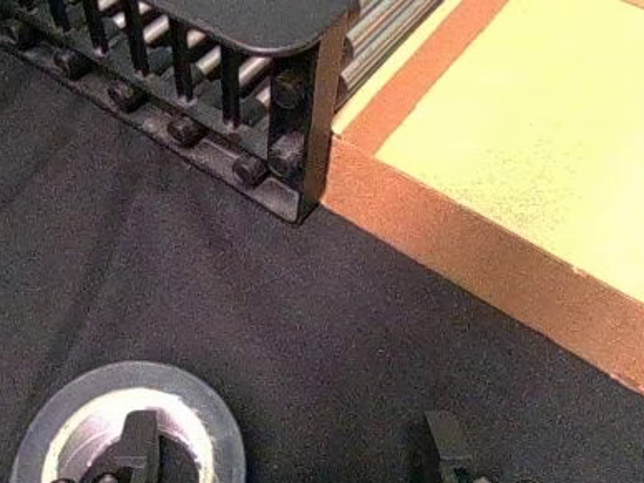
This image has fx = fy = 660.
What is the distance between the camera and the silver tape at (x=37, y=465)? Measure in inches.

Approximately 6.4 in.

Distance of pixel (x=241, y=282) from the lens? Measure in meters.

0.221 m.

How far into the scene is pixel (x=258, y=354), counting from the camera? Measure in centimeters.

Pixel (x=258, y=354) sits about 20.7 cm away.

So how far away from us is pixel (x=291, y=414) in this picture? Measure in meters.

Its depth is about 0.196 m.

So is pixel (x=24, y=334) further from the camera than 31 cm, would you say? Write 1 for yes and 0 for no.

0

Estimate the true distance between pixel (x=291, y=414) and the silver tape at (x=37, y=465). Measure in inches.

roughly 2.9 in

